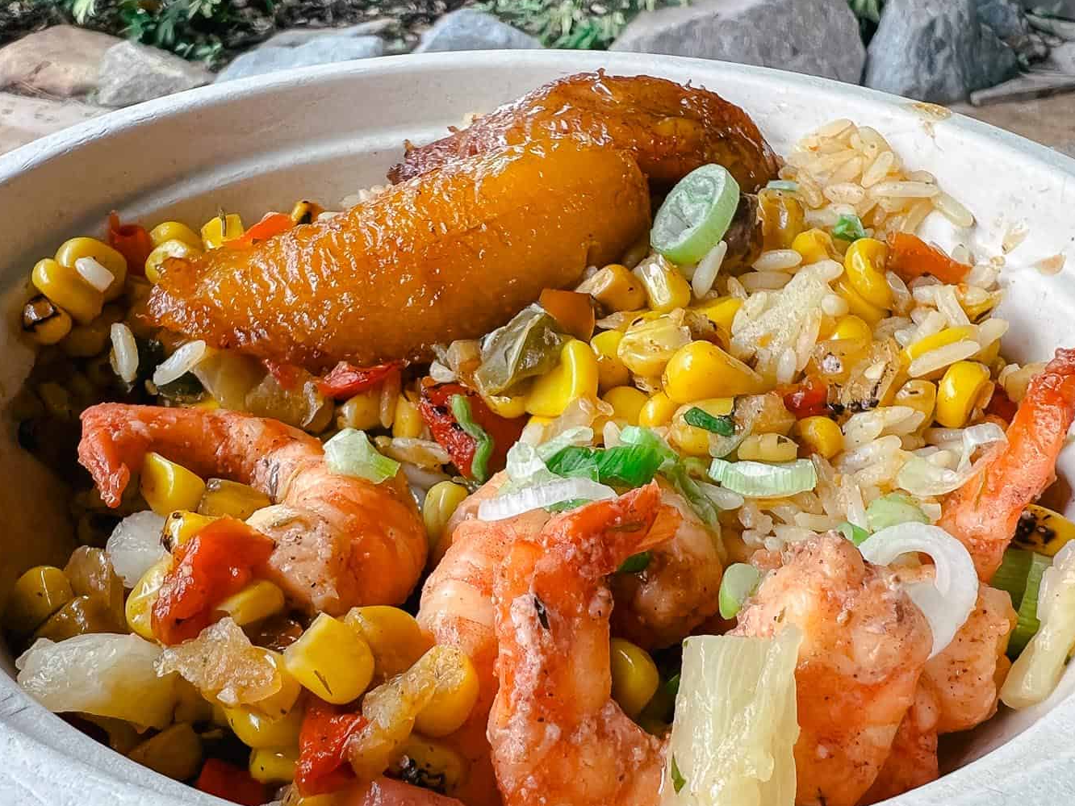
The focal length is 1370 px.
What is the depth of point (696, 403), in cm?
25.9
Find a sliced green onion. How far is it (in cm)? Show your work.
Pixel: (764, 476)
Opposite edges: (708, 475), (818, 479)
Size in the image = sqrt((818 - 708)^2 + (479 - 475)^2) = 110 px
Actual size ≈ 2.0 cm
Depth = focal length * actual size / size in the image = 1370 * 2.0 / 110 = 24.9 cm
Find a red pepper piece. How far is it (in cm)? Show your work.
Pixel: (207, 577)
Opposite edges: (156, 636), (250, 527)
Size in the image = sqrt((250 - 156)^2 + (636 - 527)^2) = 144 px
Actual size ≈ 2.3 cm
Depth = focal length * actual size / size in the image = 1370 * 2.3 / 144 = 21.9 cm
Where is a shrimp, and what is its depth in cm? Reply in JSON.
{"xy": [571, 684], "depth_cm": 19.7}
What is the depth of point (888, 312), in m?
0.284
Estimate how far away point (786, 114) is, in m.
0.329
